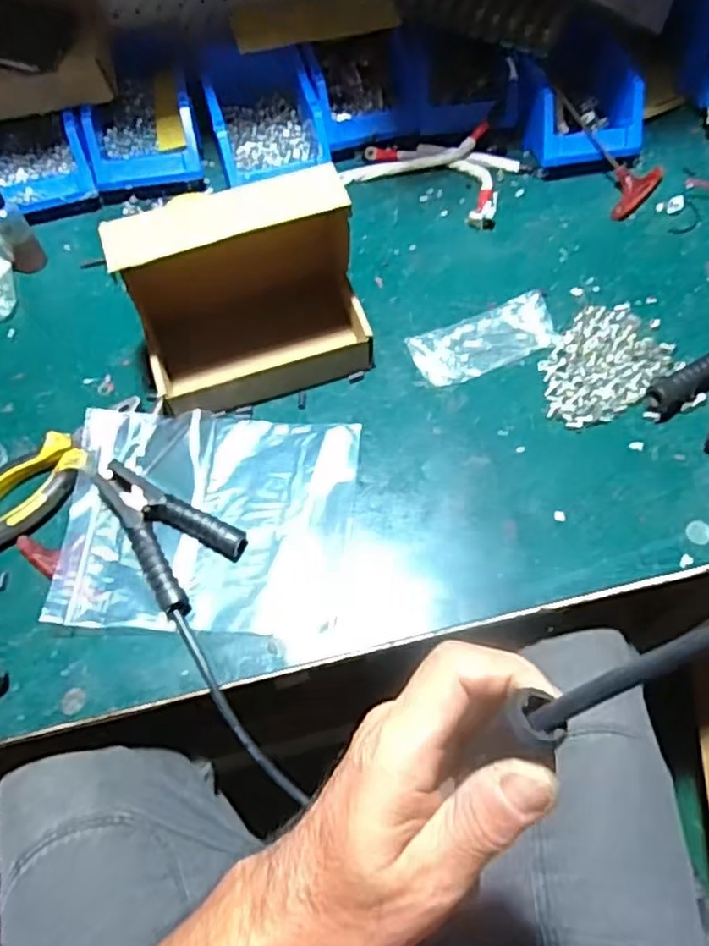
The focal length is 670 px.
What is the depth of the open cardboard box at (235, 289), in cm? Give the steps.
Opposite edges: (105, 264), (350, 202)
Actual size ≈ 22.7 cm
Size in pixels = √((350 - 105)² + (264 - 202)²) = 253 px
Distance = focal length · actual size / size in pixels = 670 · 22.7 / 253 = 60.1 cm
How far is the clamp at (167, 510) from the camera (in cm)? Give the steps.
Opposite edges: (113, 461), (184, 615)
Actual size ≈ 14.5 cm
Size in pixels = √((184 - 113)² + (615 - 461)²) = 170 px
Distance = focal length · actual size / size in pixels = 670 · 14.5 / 170 = 57.1 cm
